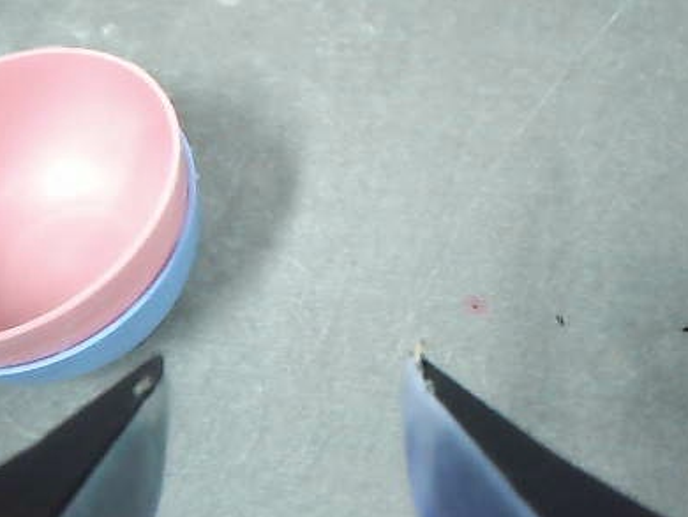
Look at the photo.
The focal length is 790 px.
[request] What is the true 3D distance from the spot at pixel (434, 269) to the red bowl at (9, 210) (mm)?
[reply] approximately 210 mm
[request] What is the depth value of the red bowl at (9, 210) (mm)?
[reply] approximately 383 mm
[request] I'm checking: the spot at pixel (394, 69) further than 1000 mm from the camera?
[reply] no
[request] Guess how far the spot at pixel (676, 205) is from the lens. Answer in mm.
[reply] approximately 385 mm
[request] How far would I have to move to get from the spot at pixel (676, 205) to the spot at pixel (143, 247) in a straight line (mm)?
[reply] approximately 250 mm
[request] Of the two, the spot at pixel (655, 383) and the spot at pixel (272, 168), which is closest to the camera?
[reply] the spot at pixel (655, 383)
[request] What is the distance between the spot at pixel (394, 69) and the spot at pixel (577, 4), measured point to point (mm)?
[reply] approximately 108 mm
